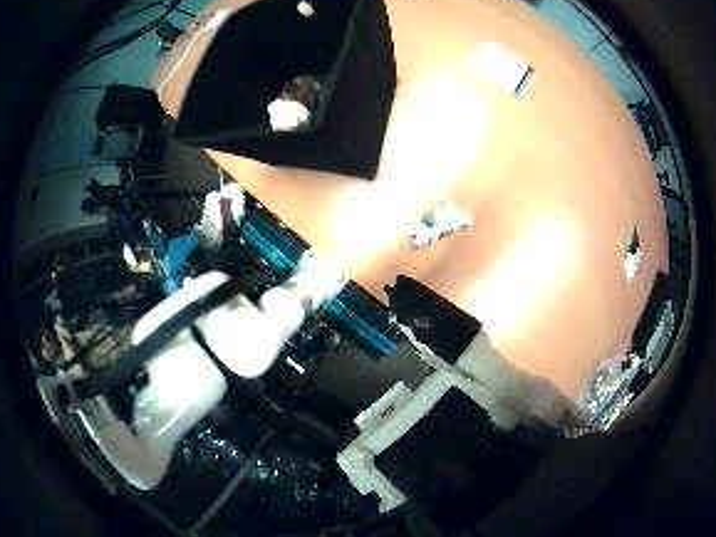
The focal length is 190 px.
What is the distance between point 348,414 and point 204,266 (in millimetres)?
2041

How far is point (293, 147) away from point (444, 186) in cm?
31.4

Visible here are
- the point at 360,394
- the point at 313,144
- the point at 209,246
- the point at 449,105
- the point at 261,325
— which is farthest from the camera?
the point at 360,394

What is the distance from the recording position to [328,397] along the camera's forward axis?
1.70 meters

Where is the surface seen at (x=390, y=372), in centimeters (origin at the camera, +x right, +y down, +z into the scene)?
(26.9, 87.1, 144.1)

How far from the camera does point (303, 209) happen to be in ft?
1.47

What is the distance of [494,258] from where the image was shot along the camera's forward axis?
36.9cm

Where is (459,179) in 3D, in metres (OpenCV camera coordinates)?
(0.220, -0.188, 0.343)

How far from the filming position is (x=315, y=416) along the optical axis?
4.267ft

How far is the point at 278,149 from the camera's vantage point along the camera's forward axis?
0.21 meters

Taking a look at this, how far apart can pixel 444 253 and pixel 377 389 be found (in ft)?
5.24

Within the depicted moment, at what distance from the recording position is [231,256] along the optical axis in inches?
25.79

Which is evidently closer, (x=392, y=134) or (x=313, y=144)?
(x=313, y=144)

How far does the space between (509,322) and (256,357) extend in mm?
559

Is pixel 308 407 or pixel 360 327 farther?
pixel 308 407

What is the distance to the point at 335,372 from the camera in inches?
62.04

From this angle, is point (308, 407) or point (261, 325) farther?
point (308, 407)

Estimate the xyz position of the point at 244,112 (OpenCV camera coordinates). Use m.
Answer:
(-0.239, -0.323, 0.266)

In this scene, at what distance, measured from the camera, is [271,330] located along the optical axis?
26.9 centimetres

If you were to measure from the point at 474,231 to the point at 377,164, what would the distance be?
10.15 inches

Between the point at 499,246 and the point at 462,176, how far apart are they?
0.579 feet

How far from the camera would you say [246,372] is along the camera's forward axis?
0.22m

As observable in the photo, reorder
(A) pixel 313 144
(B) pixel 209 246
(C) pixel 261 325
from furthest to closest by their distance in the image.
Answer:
(B) pixel 209 246, (C) pixel 261 325, (A) pixel 313 144
